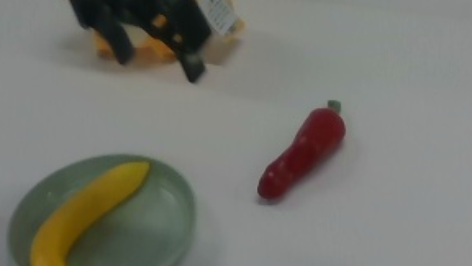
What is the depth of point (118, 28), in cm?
96.6
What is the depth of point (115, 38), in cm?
96.4
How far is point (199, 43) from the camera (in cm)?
87.6
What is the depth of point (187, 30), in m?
0.865
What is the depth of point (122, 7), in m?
0.885
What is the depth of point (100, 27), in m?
0.948
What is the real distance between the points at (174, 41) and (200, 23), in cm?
3.0
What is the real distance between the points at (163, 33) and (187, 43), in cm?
2.7
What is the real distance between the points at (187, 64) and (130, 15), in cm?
7.1
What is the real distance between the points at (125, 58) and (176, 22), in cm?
13.2
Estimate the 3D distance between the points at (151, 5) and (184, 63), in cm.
6.7
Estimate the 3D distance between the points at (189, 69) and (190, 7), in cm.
7.1
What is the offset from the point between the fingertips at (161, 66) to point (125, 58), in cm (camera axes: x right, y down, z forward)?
-3.6, -0.7, 2.4
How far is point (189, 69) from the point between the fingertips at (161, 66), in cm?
5.2
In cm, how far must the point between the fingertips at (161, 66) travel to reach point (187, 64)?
5.4
